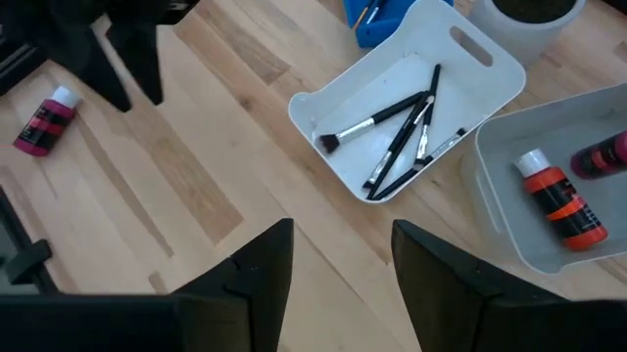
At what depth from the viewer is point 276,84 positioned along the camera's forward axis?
1.357 feet

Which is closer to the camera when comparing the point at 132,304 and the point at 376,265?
the point at 132,304

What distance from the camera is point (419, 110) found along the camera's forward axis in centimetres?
36.0

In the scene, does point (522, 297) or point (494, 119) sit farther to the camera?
point (494, 119)

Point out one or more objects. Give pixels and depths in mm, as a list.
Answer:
- red bottle (556, 207): 302 mm

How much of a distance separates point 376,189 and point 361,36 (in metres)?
0.18

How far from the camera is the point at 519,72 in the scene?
0.29 metres

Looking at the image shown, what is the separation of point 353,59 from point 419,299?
37.3 centimetres

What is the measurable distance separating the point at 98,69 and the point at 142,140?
0.24 metres

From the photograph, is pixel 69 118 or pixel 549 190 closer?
pixel 549 190

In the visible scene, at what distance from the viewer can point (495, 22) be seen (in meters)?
0.32

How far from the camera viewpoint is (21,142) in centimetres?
41.3

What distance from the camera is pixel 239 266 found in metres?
0.07

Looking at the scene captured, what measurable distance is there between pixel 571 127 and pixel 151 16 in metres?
0.42

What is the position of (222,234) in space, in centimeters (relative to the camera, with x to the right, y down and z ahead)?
(-10.8, 6.7, 37.6)

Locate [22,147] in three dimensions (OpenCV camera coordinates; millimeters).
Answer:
(-384, -41, 414)

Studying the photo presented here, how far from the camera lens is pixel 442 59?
1.210 ft

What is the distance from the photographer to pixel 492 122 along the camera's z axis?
11.30 inches
